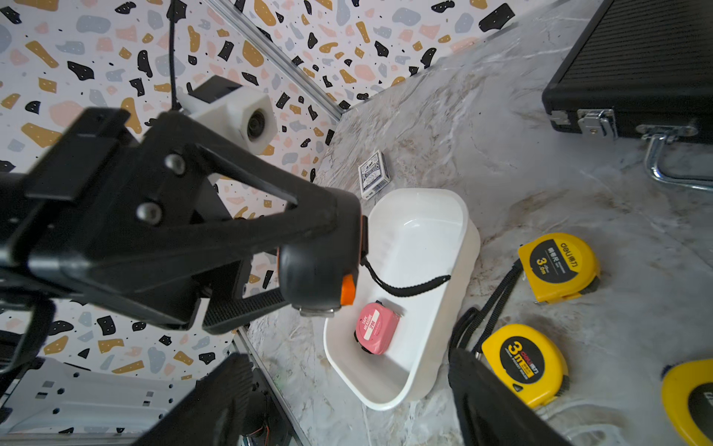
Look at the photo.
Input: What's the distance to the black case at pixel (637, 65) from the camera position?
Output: 8.3 in
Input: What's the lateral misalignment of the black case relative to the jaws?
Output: 9.5 in right
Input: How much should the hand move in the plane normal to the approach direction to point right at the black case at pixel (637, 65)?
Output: 9.5 in right; 4.1 in up
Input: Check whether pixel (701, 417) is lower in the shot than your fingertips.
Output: yes
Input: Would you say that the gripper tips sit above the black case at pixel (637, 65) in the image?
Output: no
